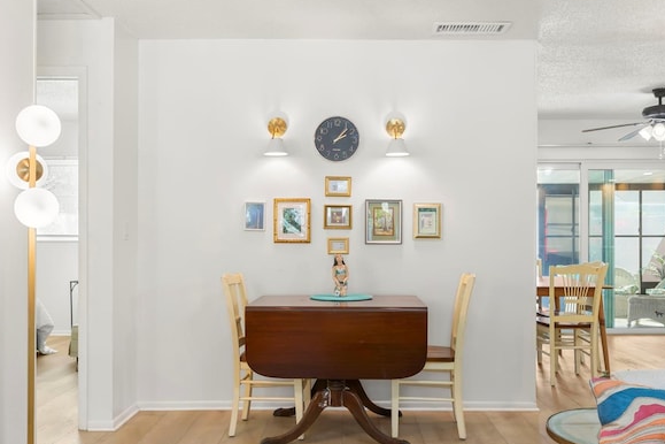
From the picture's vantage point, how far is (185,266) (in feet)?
12.3

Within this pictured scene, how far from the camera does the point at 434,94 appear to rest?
3758 millimetres

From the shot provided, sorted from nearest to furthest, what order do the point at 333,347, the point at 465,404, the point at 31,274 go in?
the point at 31,274 → the point at 333,347 → the point at 465,404

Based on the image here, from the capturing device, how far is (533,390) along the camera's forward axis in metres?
3.70

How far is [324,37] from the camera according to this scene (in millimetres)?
3714

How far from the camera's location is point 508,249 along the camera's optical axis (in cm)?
372

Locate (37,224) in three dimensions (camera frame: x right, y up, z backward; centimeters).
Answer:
(-99, -1, -211)

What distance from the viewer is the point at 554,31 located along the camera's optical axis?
361 cm

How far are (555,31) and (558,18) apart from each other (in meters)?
0.22

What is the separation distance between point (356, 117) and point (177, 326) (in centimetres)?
165

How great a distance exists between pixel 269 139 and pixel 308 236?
2.07 ft

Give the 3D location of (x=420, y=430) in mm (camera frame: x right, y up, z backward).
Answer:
(477, -1123, -3336)

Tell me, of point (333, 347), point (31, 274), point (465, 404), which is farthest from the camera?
point (465, 404)

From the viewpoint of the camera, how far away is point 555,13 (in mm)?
3307

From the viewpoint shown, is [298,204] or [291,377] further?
[298,204]

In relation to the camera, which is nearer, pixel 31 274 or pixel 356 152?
pixel 31 274

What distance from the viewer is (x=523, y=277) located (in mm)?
3710

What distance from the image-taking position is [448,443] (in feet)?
10.3

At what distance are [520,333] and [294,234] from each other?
1477 millimetres

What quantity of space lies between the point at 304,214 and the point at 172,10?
4.39ft

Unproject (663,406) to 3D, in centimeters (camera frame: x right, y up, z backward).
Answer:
(77, -43, -144)

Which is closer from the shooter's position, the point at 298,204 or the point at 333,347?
the point at 333,347

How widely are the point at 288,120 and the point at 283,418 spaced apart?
175 centimetres
